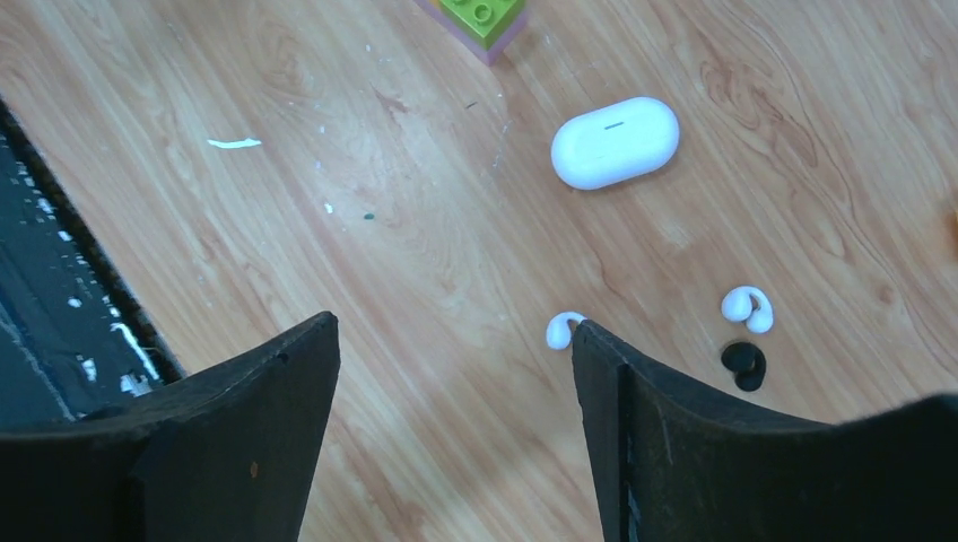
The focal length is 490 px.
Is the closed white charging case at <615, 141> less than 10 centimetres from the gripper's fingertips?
Nope

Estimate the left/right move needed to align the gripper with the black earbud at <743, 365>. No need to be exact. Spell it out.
Right fifteen centimetres

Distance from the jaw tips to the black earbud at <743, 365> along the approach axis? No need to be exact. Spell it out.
Five centimetres

